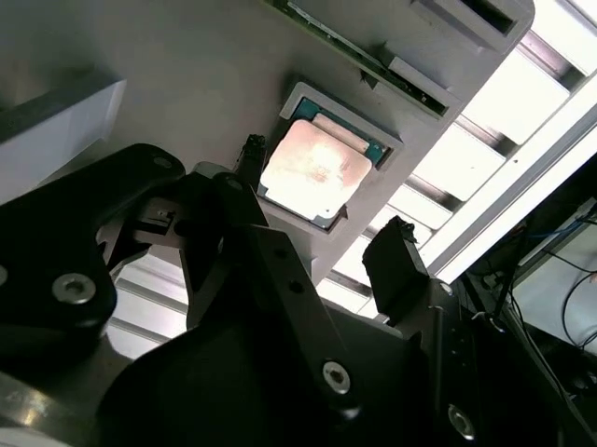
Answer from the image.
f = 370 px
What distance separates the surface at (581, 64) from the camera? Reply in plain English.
Roughly 168 mm from the viewpoint.
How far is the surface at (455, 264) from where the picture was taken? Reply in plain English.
233 mm or so.
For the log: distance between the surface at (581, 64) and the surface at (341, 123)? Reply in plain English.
About 114 mm apart.
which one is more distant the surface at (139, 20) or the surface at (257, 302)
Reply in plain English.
The surface at (139, 20), by depth.
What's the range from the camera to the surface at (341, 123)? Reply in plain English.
Close to 167 mm.
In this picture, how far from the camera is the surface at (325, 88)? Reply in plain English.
About 168 mm.
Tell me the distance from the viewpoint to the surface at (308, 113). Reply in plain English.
The depth is 163 mm.
